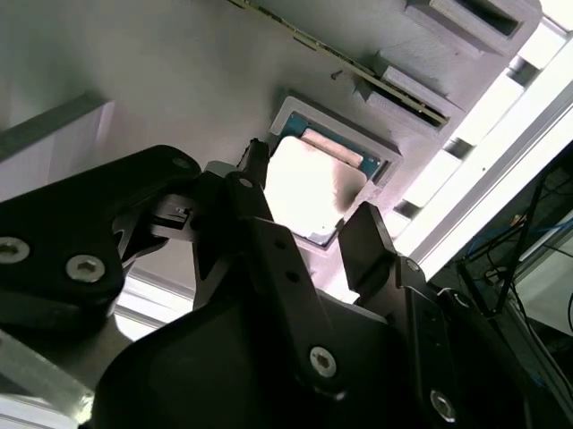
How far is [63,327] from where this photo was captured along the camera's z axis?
0.063 metres

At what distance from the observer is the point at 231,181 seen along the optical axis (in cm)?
11.0

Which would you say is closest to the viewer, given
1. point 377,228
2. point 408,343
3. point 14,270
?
point 14,270

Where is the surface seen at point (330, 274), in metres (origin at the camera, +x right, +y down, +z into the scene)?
(0.027, 0.037, 0.209)

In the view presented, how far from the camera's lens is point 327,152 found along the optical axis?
0.152m

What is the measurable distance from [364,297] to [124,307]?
0.609ft

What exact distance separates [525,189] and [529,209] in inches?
3.89

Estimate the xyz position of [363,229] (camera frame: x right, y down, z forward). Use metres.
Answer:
(0.032, 0.007, 0.148)

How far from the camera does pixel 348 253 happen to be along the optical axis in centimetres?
15.3

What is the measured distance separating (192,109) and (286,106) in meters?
0.045

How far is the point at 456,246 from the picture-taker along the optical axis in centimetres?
20.0

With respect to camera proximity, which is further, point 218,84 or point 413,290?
point 218,84

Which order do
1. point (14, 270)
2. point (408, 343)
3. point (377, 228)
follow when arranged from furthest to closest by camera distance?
point (377, 228) > point (408, 343) > point (14, 270)

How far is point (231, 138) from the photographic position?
0.166 m

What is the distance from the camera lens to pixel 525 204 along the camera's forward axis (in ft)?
3.577

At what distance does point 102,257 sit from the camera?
0.070m

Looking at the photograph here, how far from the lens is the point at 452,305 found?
0.107 m

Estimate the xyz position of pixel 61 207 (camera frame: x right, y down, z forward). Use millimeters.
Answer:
(-49, -1, 77)

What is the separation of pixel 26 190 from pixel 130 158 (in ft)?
0.167

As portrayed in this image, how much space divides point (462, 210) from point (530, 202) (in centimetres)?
111.7

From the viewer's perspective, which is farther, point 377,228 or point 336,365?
point 377,228

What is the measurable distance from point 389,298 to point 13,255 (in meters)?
0.094
